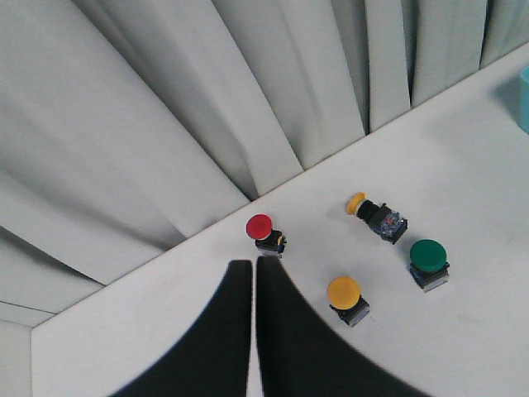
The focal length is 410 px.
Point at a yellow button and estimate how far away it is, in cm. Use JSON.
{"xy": [342, 289], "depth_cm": 47.6}
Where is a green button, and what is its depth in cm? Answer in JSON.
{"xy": [426, 252], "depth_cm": 46.7}
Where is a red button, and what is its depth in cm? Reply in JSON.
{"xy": [259, 223], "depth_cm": 57.0}
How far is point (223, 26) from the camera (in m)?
0.43
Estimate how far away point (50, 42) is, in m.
0.37
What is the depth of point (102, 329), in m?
0.67
